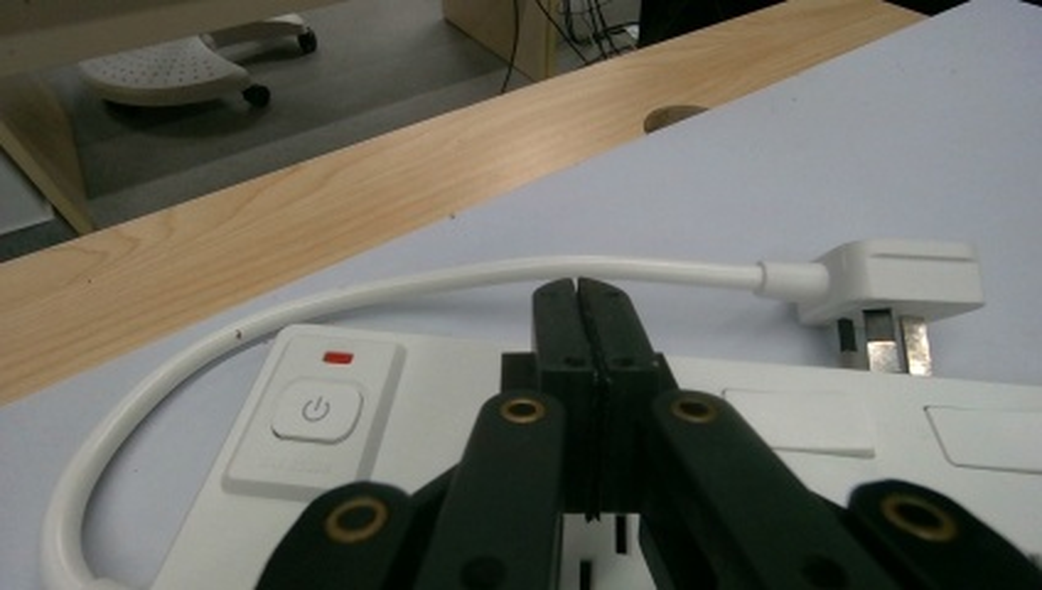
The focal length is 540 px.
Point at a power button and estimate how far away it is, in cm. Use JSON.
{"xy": [320, 404], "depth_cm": 11.4}
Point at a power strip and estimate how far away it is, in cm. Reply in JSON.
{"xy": [360, 411], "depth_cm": 11.4}
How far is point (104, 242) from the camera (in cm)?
21.8
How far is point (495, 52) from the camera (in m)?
1.678
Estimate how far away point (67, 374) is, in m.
0.177
